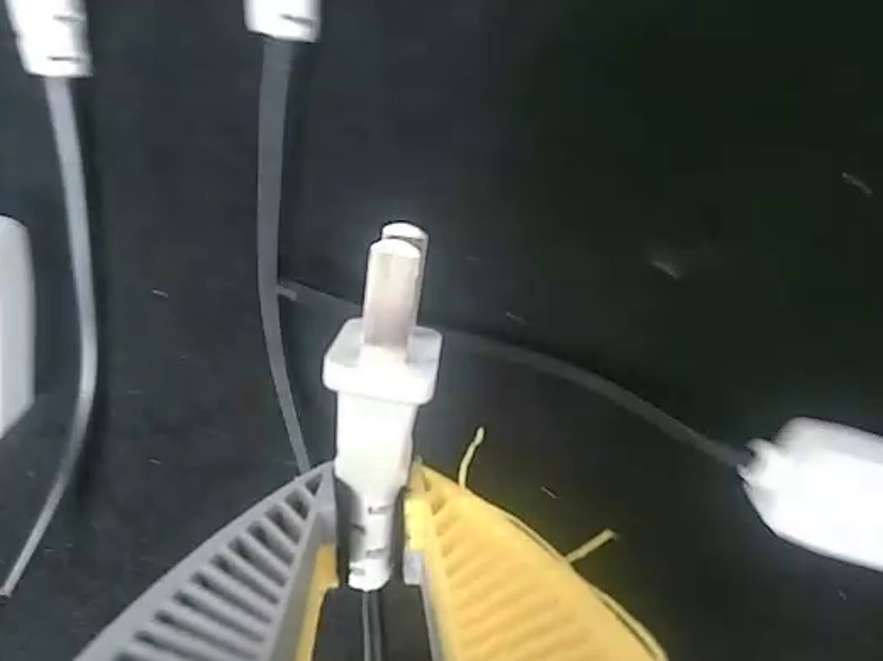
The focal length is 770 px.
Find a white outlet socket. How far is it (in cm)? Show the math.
Position in the image: (860, 497)
Endpoints: (837, 558), (876, 437)
Span in the image = sqrt((876 - 837)**2 + (558 - 437)**2) = 127 px
Physical span ~ 3.3 cm
Distance = focal length * physical span / span in the image = 770 * 3.3 / 127 = 20.0 cm
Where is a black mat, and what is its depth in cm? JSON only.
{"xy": [673, 153], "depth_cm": 16.3}
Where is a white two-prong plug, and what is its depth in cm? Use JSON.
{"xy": [380, 382], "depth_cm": 11.3}
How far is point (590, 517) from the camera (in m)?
0.211
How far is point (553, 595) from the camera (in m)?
0.099
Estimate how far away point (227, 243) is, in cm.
17.1
